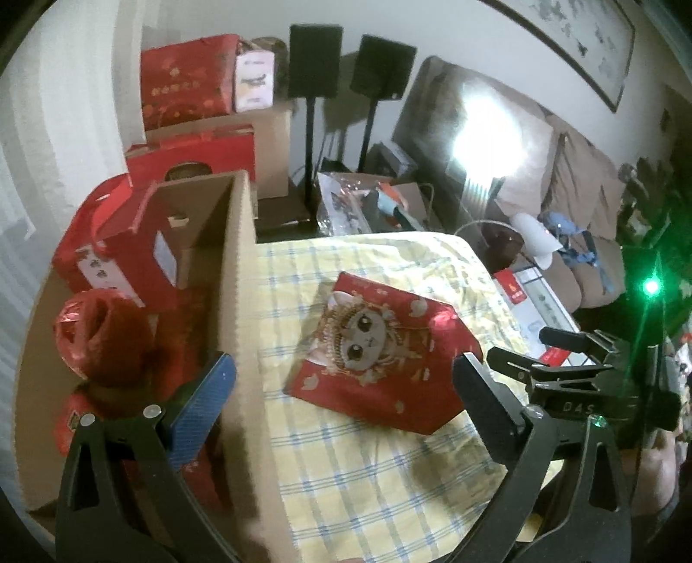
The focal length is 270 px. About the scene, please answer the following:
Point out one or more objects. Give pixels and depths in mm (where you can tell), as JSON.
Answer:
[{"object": "open cardboard box", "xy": [236, 277], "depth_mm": 178}, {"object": "yellow checked cloth", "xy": [372, 477], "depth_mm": 195}, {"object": "red foil ball", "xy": [102, 334]}, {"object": "red handled carton", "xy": [117, 256], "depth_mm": 183}]

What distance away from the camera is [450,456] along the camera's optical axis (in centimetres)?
21.1

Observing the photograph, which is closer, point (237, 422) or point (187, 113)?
point (237, 422)

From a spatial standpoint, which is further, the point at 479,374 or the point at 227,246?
the point at 227,246

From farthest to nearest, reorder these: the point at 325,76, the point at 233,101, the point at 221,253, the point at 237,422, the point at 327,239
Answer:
the point at 325,76 > the point at 233,101 > the point at 327,239 > the point at 221,253 > the point at 237,422

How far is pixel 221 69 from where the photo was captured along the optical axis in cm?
40.6

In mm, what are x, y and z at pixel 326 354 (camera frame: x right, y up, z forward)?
(-17, -73, 253)

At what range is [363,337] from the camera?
0.885ft

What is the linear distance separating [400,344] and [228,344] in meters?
0.18

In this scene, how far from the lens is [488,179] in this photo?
57.4 centimetres

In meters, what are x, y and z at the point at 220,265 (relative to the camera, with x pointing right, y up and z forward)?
(-0.161, 0.017, 0.320)

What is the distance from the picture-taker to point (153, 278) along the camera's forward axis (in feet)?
0.73

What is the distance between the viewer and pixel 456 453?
213 millimetres

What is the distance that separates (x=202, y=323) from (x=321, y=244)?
0.20 metres

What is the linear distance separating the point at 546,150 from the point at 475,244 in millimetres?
817

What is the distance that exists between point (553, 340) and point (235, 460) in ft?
0.93

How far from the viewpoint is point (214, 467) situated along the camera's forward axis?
6.51 inches

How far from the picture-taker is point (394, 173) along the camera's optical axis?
0.93 metres
